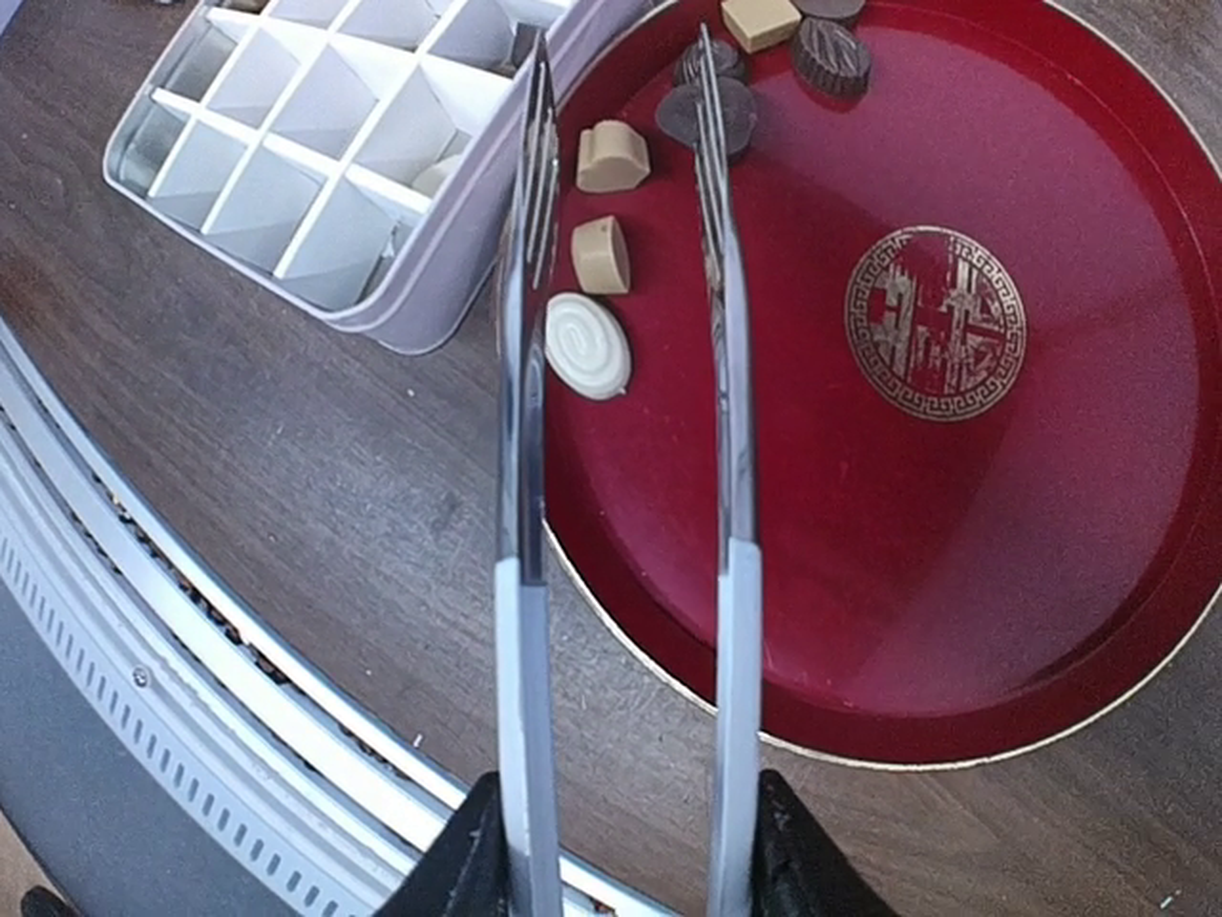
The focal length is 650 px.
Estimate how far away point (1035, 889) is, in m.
0.195
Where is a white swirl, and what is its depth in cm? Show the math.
Position in the image: (587, 344)
Endpoints: (589, 298), (589, 396)
Apparent size = 396 - 298 = 98 px
Actual size ≈ 3.2 cm
Distance from the camera = focal length × actual size / apparent size = 650 × 3.2 / 98 = 21.2 cm
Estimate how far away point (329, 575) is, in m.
0.238
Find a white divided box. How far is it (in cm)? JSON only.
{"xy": [298, 132], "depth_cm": 20.9}
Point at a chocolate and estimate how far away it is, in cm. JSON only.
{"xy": [833, 62], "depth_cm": 20.0}
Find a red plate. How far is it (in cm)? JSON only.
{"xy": [990, 476], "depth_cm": 20.3}
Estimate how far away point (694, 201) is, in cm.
21.9
